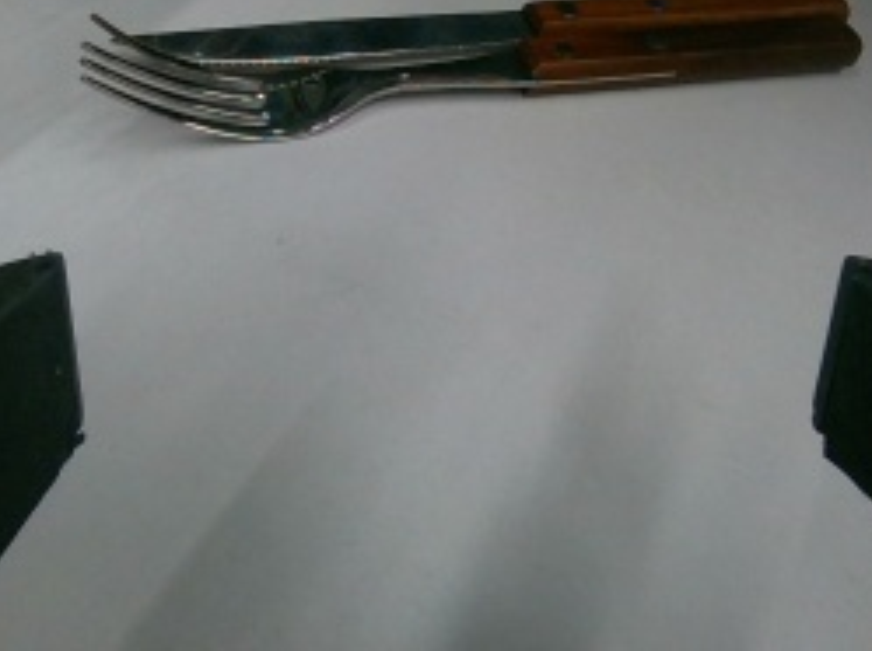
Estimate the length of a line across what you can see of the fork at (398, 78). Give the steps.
Physical size ~ 16.8 cm
Endpoints: (82, 78), (730, 78)
Apparent size = 730 - 82 = 648 px
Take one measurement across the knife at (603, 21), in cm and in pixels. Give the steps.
Physical size ~ 18.5 cm
Endpoints: (168, 59), (845, 1)
Apparent size = sqrt((845 - 168)**2 + (59 - 1)**2) = 679 px
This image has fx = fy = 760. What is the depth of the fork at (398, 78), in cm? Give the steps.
Depth = focal length * physical size / apparent size = 760 * 16.8 / 648 = 19.7 cm
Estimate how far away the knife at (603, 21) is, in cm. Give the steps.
Depth = focal length * physical size / apparent size = 760 * 18.5 / 679 = 20.7 cm
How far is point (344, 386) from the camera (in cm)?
14.1
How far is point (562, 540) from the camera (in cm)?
12.7
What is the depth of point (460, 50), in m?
0.195
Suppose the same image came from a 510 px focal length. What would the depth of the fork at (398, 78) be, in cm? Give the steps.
Depth = focal length * physical size / apparent size = 510 * 16.8 / 648 = 13.2 cm
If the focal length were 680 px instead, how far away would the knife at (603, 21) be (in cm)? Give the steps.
Depth = focal length * physical size / apparent size = 680 * 18.5 / 679 = 18.5 cm
